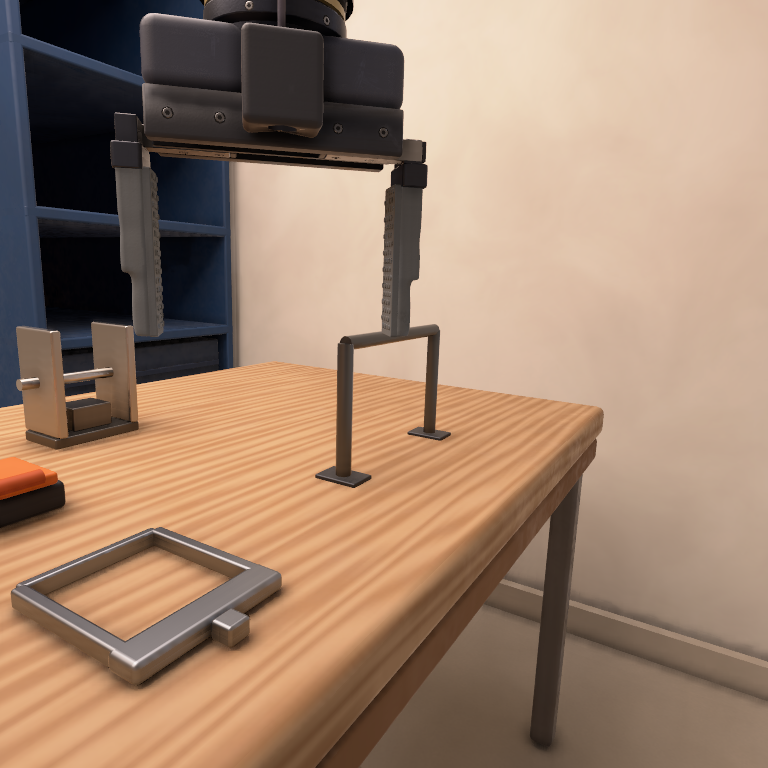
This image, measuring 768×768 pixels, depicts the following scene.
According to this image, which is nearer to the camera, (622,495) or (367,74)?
(367,74)

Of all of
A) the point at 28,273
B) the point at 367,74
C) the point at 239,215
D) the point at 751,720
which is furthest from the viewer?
the point at 239,215

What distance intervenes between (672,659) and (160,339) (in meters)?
1.85

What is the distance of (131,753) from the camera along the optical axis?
0.30 metres

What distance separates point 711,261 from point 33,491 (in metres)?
1.50

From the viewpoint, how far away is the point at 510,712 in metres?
1.36

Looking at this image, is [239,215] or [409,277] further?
[239,215]

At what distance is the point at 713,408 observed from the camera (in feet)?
4.75

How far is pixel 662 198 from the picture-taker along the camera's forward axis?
143.6 cm

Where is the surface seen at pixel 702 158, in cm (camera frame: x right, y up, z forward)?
(78.2, 55.4, 137.9)

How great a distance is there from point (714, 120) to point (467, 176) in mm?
641

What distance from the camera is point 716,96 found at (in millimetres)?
1345

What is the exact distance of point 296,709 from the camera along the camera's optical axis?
335mm

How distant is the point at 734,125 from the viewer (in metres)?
1.34

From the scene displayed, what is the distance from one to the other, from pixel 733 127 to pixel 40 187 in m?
2.85

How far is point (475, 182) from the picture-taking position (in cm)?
168.1

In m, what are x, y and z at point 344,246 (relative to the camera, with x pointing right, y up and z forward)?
(-0.138, 0.479, 1.955)

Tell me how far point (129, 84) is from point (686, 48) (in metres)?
1.57

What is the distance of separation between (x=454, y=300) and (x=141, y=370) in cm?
108.5

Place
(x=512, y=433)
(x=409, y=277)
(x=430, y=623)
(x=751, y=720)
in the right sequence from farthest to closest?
(x=751, y=720) > (x=512, y=433) > (x=430, y=623) > (x=409, y=277)

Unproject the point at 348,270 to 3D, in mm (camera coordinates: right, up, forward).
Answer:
(-124, 397, 1962)

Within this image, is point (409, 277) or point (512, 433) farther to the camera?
point (512, 433)

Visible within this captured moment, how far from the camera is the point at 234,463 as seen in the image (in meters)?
0.74
